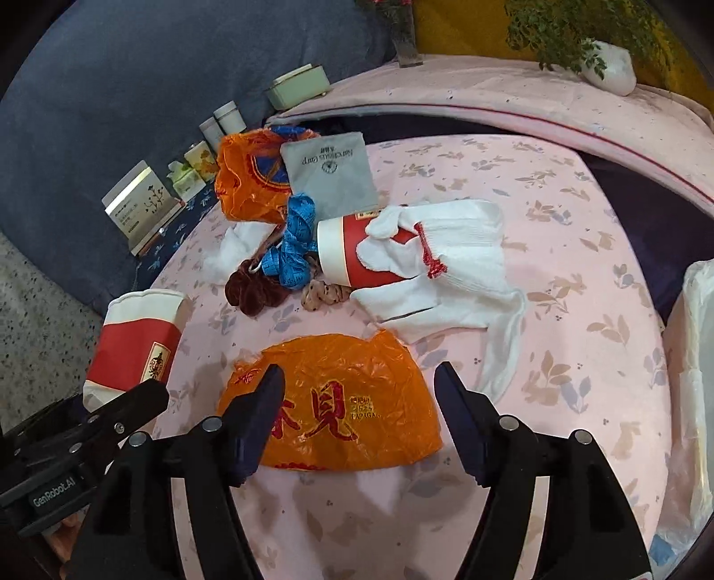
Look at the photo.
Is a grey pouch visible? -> Yes.
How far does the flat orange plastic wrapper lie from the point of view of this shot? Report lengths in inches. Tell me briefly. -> Its depth is about 5.5 inches.
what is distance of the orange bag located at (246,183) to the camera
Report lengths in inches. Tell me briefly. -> It's roughly 7.4 inches from the lens.
